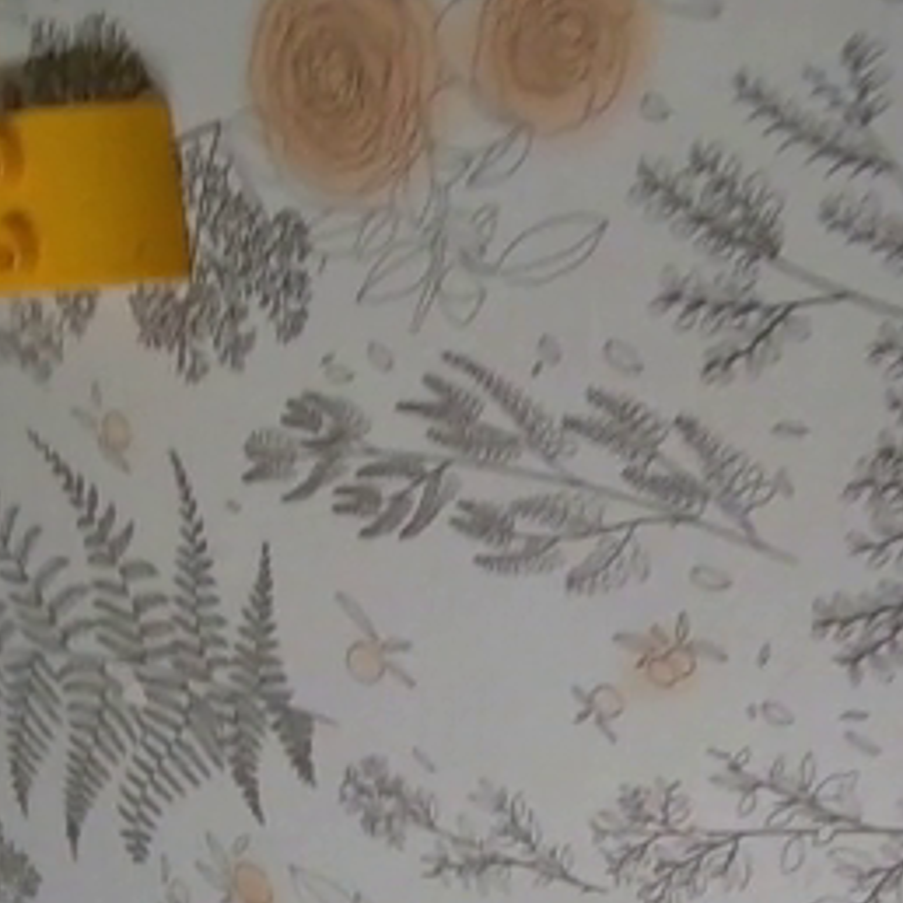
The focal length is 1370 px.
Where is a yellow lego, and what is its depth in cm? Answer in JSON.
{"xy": [61, 194], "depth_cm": 24.4}
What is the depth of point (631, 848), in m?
0.238
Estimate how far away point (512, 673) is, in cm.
24.1
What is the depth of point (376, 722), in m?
0.262
